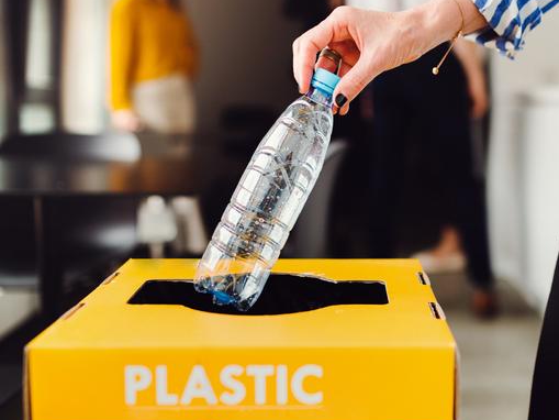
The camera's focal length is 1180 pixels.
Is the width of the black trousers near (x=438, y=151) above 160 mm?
Yes.
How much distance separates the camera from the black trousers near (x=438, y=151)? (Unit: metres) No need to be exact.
I'd say 4.95 m.
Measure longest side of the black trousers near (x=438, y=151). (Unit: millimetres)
Maybe 960 mm.
